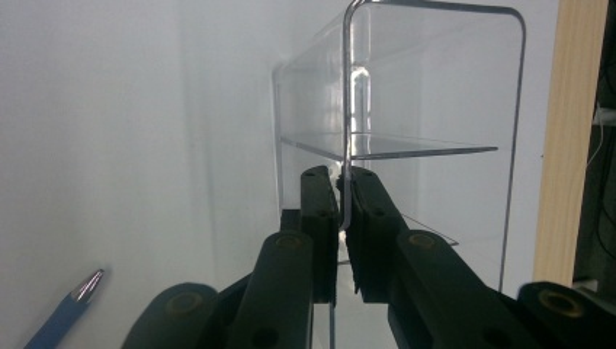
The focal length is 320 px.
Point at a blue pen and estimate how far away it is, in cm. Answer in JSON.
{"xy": [69, 309], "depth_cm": 15.6}
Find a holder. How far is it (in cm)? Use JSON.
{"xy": [427, 109], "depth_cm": 22.1}
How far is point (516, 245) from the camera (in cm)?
27.1
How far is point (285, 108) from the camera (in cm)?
18.5
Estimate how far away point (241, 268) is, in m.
0.19
